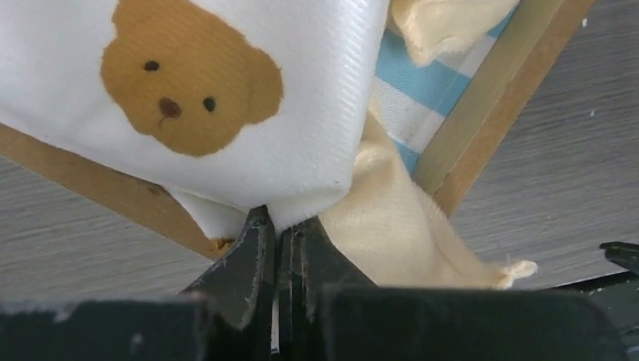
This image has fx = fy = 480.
| farther from camera (the spot at pixel x=111, y=226 vs the spot at pixel x=256, y=40) | the spot at pixel x=111, y=226 |
| farther from camera (the spot at pixel x=580, y=145 vs the spot at pixel x=268, y=2) | the spot at pixel x=580, y=145 |
| farther from camera (the spot at pixel x=304, y=145 vs the spot at pixel x=495, y=109) | the spot at pixel x=495, y=109 |
